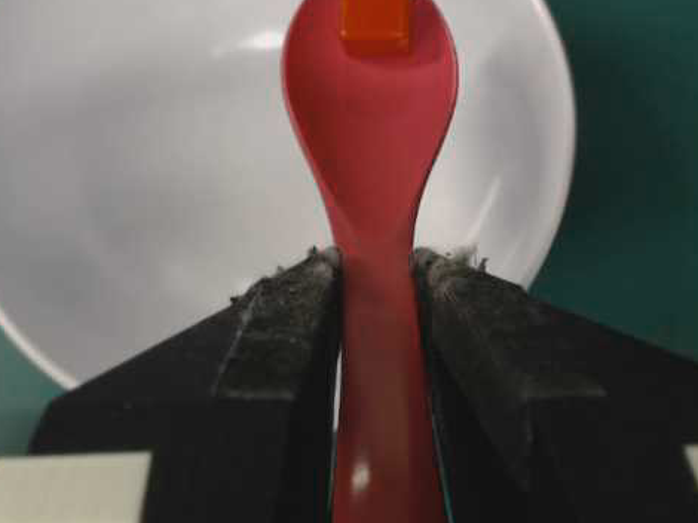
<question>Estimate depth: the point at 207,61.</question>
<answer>About 29.0 centimeters from the camera.</answer>
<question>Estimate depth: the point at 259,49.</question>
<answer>About 29.3 centimeters from the camera.</answer>
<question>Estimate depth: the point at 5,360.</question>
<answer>About 29.0 centimeters from the camera.</answer>
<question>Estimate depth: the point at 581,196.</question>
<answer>About 29.3 centimeters from the camera.</answer>
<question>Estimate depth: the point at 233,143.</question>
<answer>About 29.1 centimeters from the camera.</answer>
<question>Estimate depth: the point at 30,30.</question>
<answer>About 25.1 centimeters from the camera.</answer>
